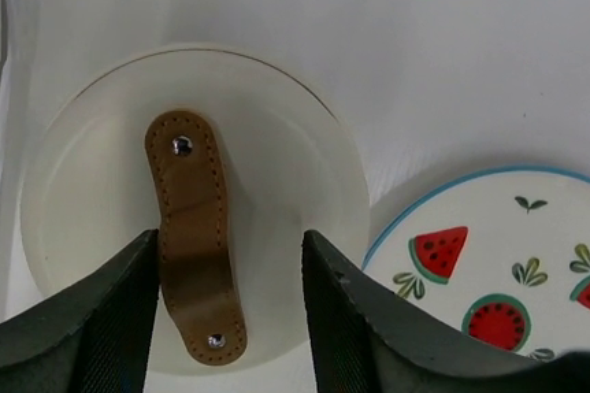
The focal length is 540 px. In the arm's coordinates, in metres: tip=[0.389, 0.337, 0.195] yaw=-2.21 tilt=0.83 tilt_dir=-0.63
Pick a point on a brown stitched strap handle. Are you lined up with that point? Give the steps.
Brown stitched strap handle: pixel (196, 277)
Spot straight below the gripper: (227, 237)
Error right in the picture ≈ -0.009 m
Error up in the picture ≈ -0.010 m
Picture right, in the arm's axes = (cos(yaw), sin(yaw)) = (cos(-2.21), sin(-2.21)) = (-0.597, -0.803)
Picture up, in the arm's axes = (-sin(yaw), cos(yaw)) = (0.803, -0.597)
Move = error right · picture right + error up · picture up = -0.009 · (-0.597, -0.803) + (-0.010) · (0.803, -0.597) = (-0.003, 0.013) m
Target = tip + move = (0.389, 0.337) + (-0.003, 0.013) = (0.386, 0.350) m
Distance to move = √((-0.003)² + 0.013²) = 0.013 m
Lined up (within 0.02 m)? 0.013 < 0.02, so yes
